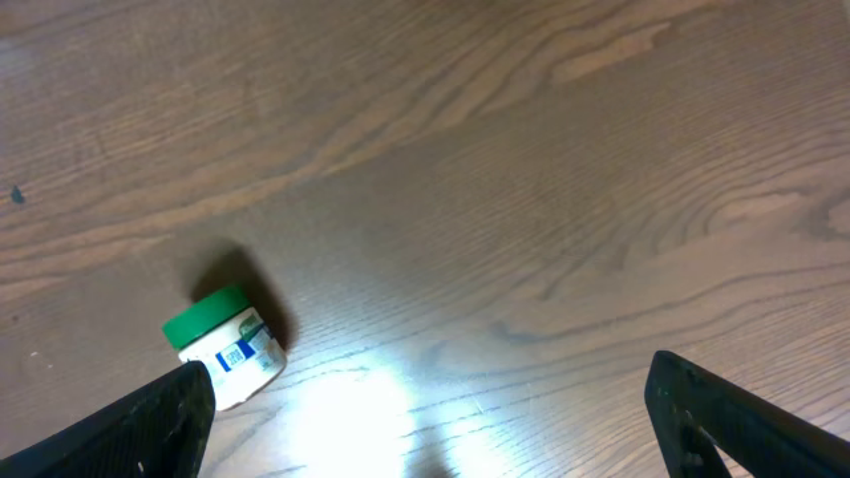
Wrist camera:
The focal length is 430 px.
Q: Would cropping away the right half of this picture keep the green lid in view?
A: yes
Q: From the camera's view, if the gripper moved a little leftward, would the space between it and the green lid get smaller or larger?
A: smaller
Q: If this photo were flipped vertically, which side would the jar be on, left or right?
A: left
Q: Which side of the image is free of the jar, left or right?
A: right
